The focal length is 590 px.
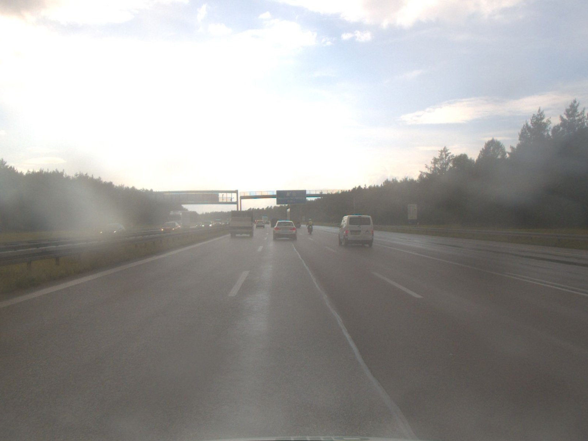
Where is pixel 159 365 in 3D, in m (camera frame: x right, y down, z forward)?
(-1.44, 1.48, 6.36)

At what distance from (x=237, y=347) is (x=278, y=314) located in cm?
276

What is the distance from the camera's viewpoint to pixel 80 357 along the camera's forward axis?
661 cm

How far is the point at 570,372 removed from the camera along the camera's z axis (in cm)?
610

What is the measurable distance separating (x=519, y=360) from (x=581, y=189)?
171 ft

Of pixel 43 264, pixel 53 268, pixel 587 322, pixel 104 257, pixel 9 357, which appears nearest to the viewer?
pixel 9 357

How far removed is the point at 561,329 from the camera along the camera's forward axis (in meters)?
8.74

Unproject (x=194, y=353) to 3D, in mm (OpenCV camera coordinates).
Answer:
(-1157, 1482, 6930)

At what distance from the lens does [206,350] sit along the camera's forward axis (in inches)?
276

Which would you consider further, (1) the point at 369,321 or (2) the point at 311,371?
(1) the point at 369,321

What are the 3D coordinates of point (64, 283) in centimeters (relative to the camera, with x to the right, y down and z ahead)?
(-567, 148, 1462)

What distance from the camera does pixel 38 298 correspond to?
38.8 feet

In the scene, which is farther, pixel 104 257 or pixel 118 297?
pixel 104 257

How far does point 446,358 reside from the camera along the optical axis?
6.58 m

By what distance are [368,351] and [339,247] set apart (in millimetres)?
27236

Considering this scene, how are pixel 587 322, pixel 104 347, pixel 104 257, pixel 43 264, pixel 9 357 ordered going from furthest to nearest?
pixel 104 257 > pixel 43 264 > pixel 587 322 > pixel 104 347 > pixel 9 357

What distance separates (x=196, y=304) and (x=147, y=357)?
4.40 meters

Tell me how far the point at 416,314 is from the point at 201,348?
4.19m

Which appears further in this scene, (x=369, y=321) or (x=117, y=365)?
(x=369, y=321)

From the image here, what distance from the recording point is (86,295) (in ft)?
40.5

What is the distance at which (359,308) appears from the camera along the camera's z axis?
1057 centimetres

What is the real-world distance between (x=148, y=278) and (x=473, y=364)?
1103 cm

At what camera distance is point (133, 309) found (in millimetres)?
10177
